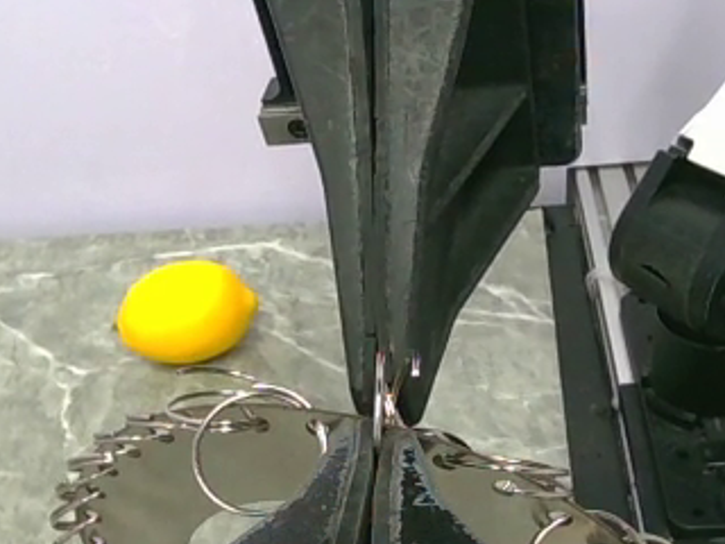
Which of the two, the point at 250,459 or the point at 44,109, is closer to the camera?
the point at 250,459

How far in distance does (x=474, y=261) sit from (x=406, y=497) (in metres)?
0.088

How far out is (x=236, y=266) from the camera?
0.697 m

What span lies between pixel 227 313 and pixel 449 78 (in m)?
0.442

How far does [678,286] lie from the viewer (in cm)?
41.6

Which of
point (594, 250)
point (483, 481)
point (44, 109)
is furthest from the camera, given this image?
point (44, 109)

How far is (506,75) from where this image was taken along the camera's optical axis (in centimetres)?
18.4

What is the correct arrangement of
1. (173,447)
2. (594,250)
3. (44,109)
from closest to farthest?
1. (173,447)
2. (594,250)
3. (44,109)

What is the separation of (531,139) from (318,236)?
1.732 ft

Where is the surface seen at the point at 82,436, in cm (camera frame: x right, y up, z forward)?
(-17.3, -10.3, 55.6)

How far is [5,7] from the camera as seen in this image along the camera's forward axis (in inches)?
28.27

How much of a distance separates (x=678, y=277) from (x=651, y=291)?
2.1cm

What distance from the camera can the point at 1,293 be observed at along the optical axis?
70.9 centimetres

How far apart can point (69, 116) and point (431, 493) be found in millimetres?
718

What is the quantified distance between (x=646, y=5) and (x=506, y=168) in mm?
540

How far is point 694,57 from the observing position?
0.689 meters

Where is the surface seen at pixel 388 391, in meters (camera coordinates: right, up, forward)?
(0.005, -0.021, 0.154)

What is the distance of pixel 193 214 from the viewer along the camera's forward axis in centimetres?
80.7

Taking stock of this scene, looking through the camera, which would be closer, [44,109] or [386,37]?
[386,37]

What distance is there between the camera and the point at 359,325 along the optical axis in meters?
0.155

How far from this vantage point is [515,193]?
19.9 cm

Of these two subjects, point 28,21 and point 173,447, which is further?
point 28,21

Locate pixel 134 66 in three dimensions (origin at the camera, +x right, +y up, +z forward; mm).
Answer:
(-180, 162, 734)
